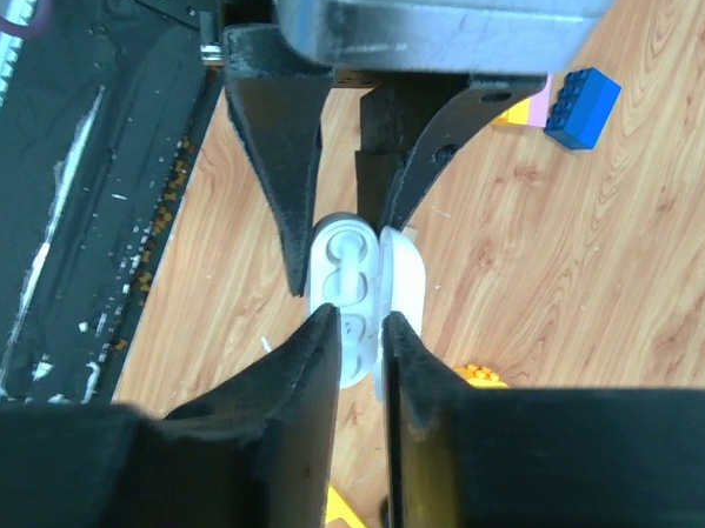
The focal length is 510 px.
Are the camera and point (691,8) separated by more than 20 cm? Yes
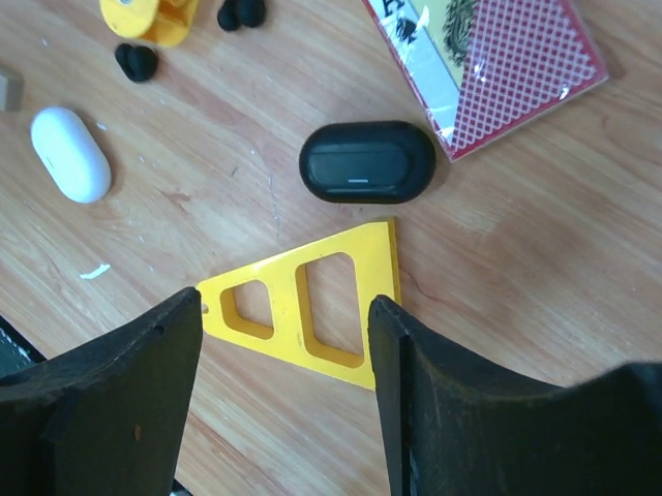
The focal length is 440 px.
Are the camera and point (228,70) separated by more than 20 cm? Yes
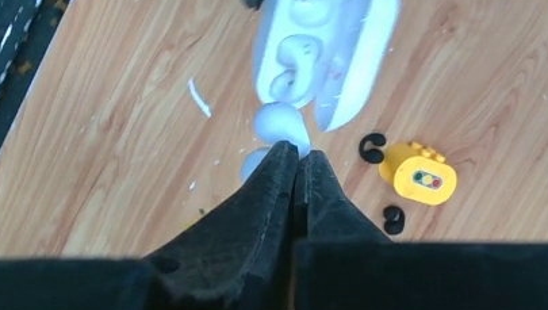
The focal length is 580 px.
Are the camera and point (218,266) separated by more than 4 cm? Yes
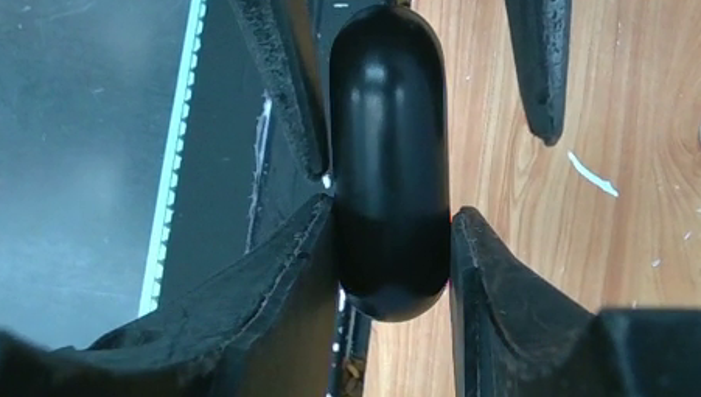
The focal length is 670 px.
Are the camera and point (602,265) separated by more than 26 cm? Yes
